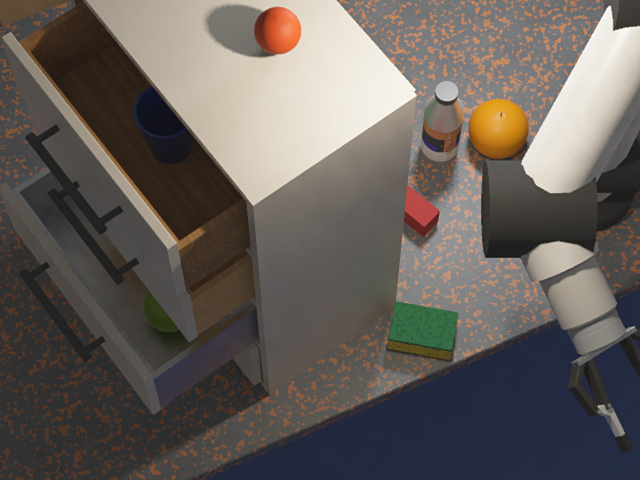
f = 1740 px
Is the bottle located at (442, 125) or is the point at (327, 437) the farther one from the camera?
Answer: the point at (327, 437)
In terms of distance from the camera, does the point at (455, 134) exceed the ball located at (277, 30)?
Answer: yep
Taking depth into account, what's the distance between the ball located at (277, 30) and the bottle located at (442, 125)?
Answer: approximately 58 centimetres
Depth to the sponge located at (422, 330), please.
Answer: approximately 230 centimetres
